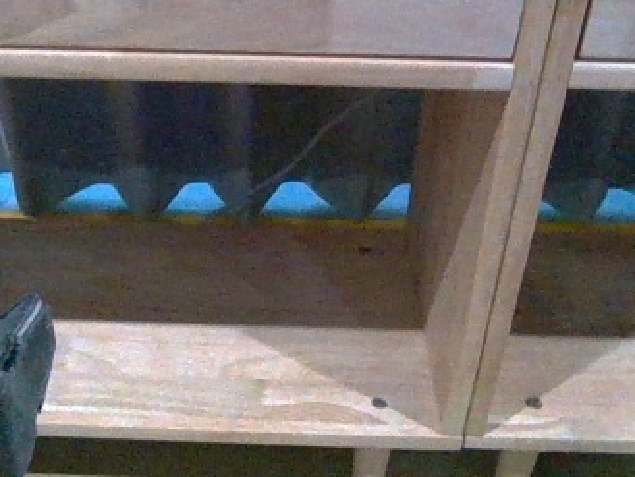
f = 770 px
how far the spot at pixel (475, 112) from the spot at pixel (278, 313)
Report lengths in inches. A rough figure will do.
13

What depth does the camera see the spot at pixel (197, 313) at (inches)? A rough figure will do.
31

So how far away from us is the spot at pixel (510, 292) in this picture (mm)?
575

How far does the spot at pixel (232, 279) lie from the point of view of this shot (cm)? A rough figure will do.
82

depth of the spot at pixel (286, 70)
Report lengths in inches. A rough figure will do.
18

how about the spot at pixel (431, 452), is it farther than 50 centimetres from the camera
Yes.

